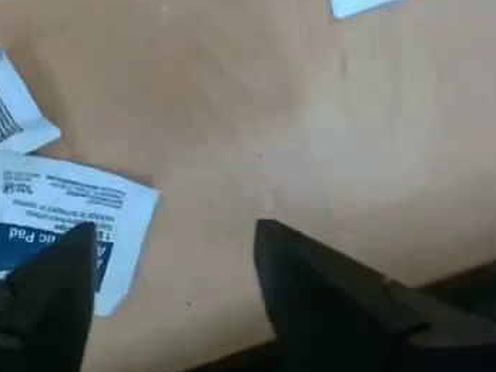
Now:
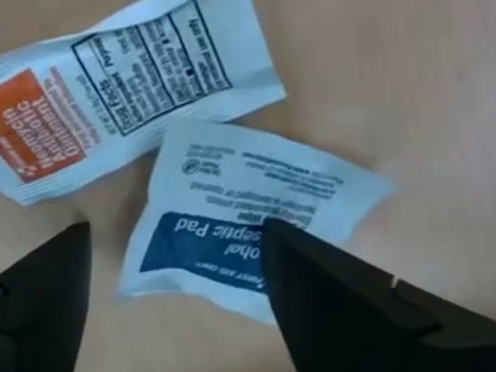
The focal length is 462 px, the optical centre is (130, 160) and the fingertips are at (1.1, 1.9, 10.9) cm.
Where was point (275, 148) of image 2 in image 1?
[68, 172]
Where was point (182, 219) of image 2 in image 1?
[13, 229]
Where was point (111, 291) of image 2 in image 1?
out of view
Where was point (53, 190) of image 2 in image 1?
out of view
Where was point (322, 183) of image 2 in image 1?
[111, 195]
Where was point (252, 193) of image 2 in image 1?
[61, 208]
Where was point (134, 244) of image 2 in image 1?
out of view
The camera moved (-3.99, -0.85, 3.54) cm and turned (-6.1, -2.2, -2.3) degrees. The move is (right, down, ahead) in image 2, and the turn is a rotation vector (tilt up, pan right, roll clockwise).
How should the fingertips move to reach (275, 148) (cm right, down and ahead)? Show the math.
Same point in image 1: (68, 172)
Lens distortion: small
Corrected for the turn = (68, 172) rotated by (6.1, 2.2, 2.3) degrees = (86, 121)
Shift in x = 86 - 275 = -189 px
Pixels from centre = 86 - 130 = -44 px
Depth = (focal length * move right - pixels from centre * move ahead) / shift = (462 * (-3.99) - (-44) * 3.54) / (-189) = (-1843.38 - (-155.76)) / (-189) = -1687.62 / (-189) = 8.9 cm
Right of the camera = (x - centre x) * depth / focal length = (275 - 130) * 8.9 / 462 = 2.8 cm
Down from the camera = (y - centre y) * depth / focal length = (148 - 160) * 8.9 / 462 = -0.2 cm
From the fingertips = (right, down, depth) - fingertips = (2.8, -0.2, 8.9) - (1.1, 1.9, 10.9) = (1.7, -2.1, -2.0) cm
Is that point where the fingertips would close? no
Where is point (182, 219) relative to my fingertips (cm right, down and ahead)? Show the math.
Same point in image 1: (13, 229)
Lens distortion: small
Corrected for the turn = (13, 229) rotated by (6.1, 2.2, 2.3) degrees = (31, 175)
Shift in x = 31 - 182 = -151 px
Pixels from centre = 31 - 130 = -99 px
Depth = (focal length * move right - pixels from centre * move ahead) / shift = (462 * (-3.99) - (-99) * 3.54) / (-151) = (-1843.38 - (-350.46)) / (-151) = -1492.92 / (-151) = 9.9 cm
Right of the camera = (x - centre x) * depth / focal length = (182 - 130) * 9.9 / 462 = 1.1 cm
Down from the camera = (y - centre y) * depth / focal length = (219 - 160) * 9.9 / 462 = 1.3 cm
From the fingertips = (right, down, depth) - fingertips = (1.1, 1.3, 9.9) - (1.1, 1.9, 10.9) = (0.0, -0.6, -1.0) cm
Is that point where the fingertips would close? yes
